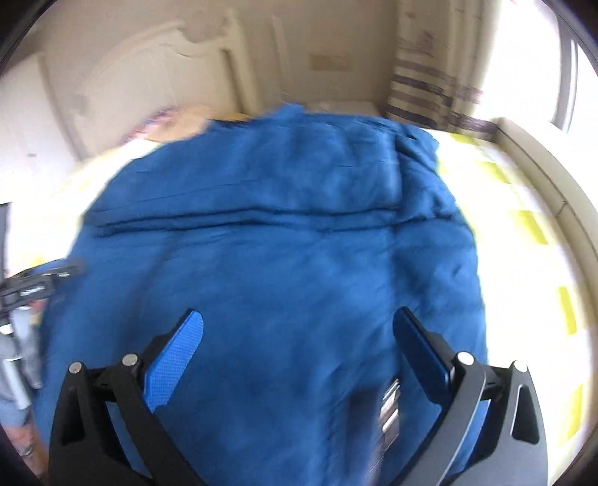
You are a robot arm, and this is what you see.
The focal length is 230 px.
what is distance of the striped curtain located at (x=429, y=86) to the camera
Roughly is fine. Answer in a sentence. The camera is 0.51 m from the striped curtain located at (x=429, y=86).
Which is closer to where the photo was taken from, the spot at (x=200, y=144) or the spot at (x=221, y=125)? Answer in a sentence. The spot at (x=200, y=144) sits closer.
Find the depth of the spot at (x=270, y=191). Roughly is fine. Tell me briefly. Approximately 0.18 m.
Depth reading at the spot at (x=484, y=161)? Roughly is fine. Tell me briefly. Close to 0.24 m.
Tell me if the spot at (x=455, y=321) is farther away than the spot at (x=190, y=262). Nope
